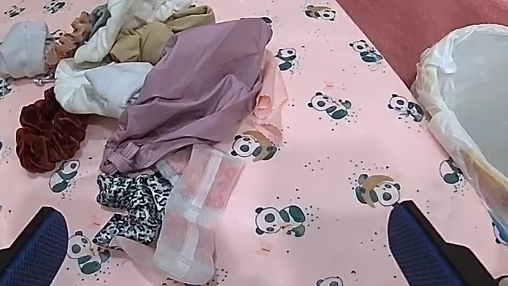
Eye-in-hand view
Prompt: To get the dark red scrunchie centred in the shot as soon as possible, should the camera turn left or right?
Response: left

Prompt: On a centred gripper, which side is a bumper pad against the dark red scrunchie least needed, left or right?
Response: right

